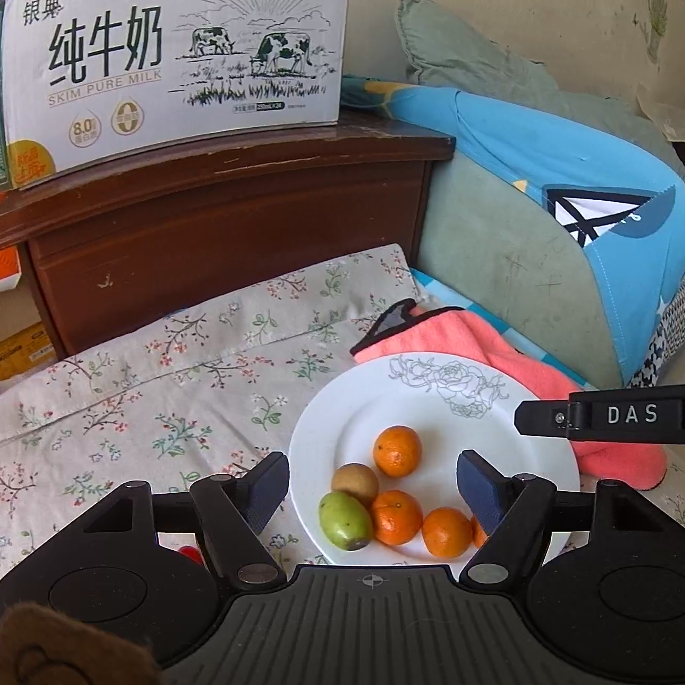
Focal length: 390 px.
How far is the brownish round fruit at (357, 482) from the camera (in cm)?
23.9
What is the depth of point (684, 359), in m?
1.004
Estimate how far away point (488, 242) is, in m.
0.432
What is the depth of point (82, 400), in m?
0.273
